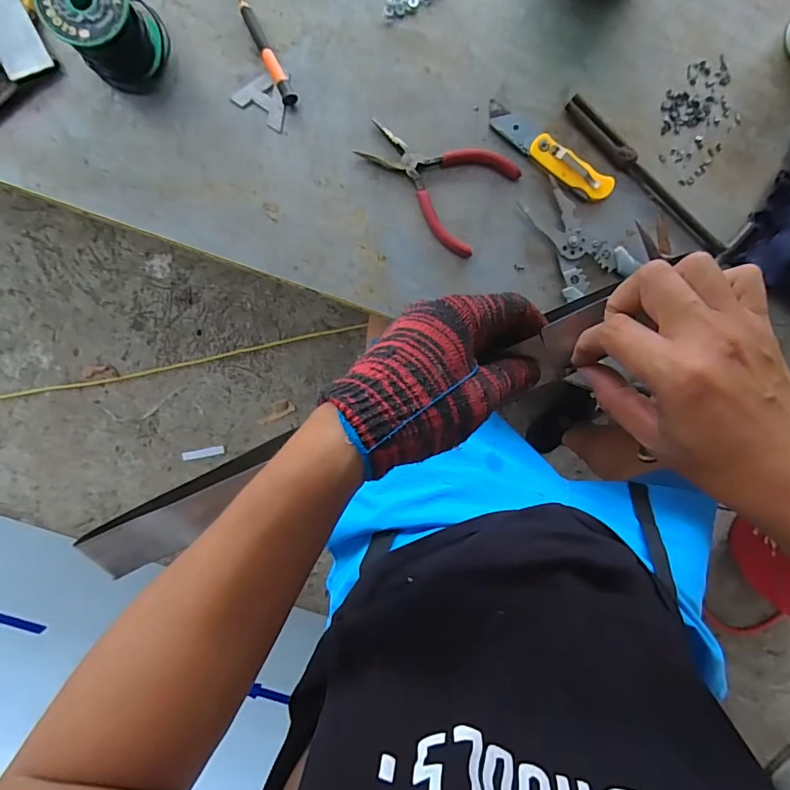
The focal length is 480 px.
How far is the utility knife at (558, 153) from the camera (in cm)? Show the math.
Edge pixels: (489, 111), (609, 195)
Actual size parallel to the image plane ≈ 14.5 cm
Apparent size = sqrt((609 - 489)^2 + (195 - 111)^2) = 146 px
Distance = focal length * actual size / apparent size = 480 * 14.5 / 146 = 47.7 cm
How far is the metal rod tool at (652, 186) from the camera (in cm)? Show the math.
Edge pixels: (567, 101), (718, 252)
Actual size parallel to the image plane ≈ 21.5 cm
Apparent size = sqrt((718 - 567)^2 + (252 - 101)^2) = 214 px
Distance = focal length * actual size / apparent size = 480 * 21.5 / 214 = 48.2 cm
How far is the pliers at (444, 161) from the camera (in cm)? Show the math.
Edge pixels: (373, 119), (471, 256)
Actual size parallel to the image plane ≈ 16.5 cm
Apparent size = sqrt((471 - 373)^2 + (256 - 119)^2) = 168 px
Distance = focal length * actual size / apparent size = 480 * 16.5 / 168 = 47.1 cm
